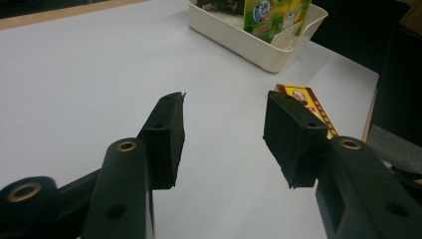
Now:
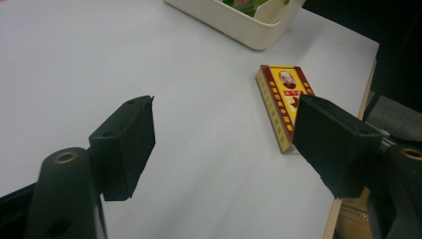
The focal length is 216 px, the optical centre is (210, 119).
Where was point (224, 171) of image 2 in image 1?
[246, 172]
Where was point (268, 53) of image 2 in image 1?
[281, 75]
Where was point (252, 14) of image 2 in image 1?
[269, 41]
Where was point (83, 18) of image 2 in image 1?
[120, 36]
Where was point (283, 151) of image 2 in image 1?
hidden
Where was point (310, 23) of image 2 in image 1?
[316, 53]
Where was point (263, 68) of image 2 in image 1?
[278, 86]
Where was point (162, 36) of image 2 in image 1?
[189, 55]
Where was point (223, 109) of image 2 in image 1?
[243, 119]
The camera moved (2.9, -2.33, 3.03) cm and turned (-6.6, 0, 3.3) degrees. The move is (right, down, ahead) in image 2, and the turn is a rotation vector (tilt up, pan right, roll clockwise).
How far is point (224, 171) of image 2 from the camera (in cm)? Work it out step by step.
Match in image 1: (246, 172)
Lens distortion: small
Corrected for the turn = (246, 172) rotated by (6.6, 0, -3.3) degrees = (247, 144)
Shift in y = 144 - 171 = -27 px
Pixels from centre = 144 - 119 = 25 px
Depth = (focal length × move down - pixels from centre × move ahead) / shift = (216 × (-2.33) - 25 × 3.03) / (-27) = (-503.28 - 75.75) / (-27) = -579.03 / (-27) = 21.4 cm
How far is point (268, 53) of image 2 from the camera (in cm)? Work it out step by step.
Match in image 1: (281, 75)
Lens distortion: small
Corrected for the turn = (281, 75) rotated by (6.6, 0, -3.3) degrees = (280, 44)
Shift in x = 280 - 268 = 12 px
Pixels from centre = 280 - 210 = 70 px
Depth = (focal length × move right - pixels from centre × move ahead) / shift = (216 × 2.9 - 70 × 3.03) / 12 = (626.4 - 212.1) / 12 = 414.3 / 12 = 34.5 cm
